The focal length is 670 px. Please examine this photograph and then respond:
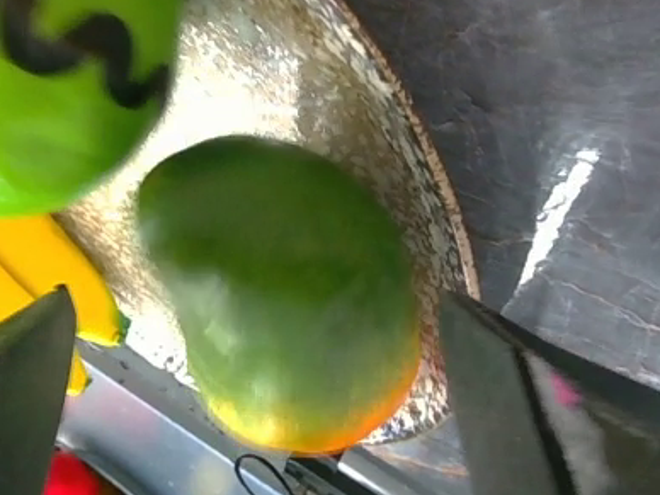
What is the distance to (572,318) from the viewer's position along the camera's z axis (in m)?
0.193

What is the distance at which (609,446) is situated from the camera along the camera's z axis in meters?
0.081

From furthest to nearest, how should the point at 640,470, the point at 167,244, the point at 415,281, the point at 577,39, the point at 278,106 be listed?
the point at 415,281, the point at 278,106, the point at 167,244, the point at 577,39, the point at 640,470

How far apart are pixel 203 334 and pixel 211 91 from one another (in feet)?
0.238

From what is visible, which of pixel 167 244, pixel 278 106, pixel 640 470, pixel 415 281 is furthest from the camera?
pixel 415 281

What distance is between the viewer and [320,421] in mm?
155

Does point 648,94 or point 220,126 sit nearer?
point 648,94

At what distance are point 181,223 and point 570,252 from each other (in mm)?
98

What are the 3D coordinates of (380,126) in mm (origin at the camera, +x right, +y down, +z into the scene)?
(12, -28, 157)

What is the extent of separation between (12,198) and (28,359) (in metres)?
0.031

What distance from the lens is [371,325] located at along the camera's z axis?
0.149m

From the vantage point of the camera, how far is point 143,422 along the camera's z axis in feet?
1.804

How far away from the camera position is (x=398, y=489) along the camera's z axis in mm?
361

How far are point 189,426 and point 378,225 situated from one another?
0.364 metres

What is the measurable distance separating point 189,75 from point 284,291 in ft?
0.260

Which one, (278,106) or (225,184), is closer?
(225,184)

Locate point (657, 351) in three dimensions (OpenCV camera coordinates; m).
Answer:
(0.086, 0.027, 0.185)

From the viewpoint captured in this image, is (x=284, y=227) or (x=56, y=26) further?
(x=284, y=227)

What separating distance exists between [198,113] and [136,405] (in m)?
0.386

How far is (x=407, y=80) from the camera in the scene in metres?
0.161

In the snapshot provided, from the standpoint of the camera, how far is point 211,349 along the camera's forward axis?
15.4cm

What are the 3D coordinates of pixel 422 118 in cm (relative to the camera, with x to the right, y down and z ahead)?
(2.3, -3.2, 16.7)

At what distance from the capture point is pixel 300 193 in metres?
0.149
